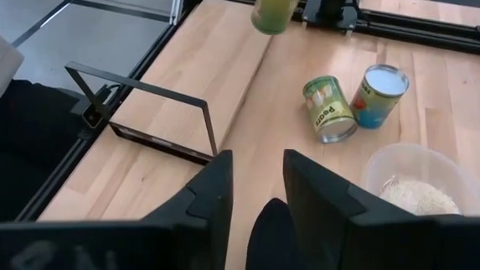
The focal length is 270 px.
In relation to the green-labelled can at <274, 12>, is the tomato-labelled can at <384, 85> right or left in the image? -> Right.
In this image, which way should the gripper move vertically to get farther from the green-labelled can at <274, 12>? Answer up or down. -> Down.
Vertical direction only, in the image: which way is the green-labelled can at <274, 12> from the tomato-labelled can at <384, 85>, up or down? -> Up.
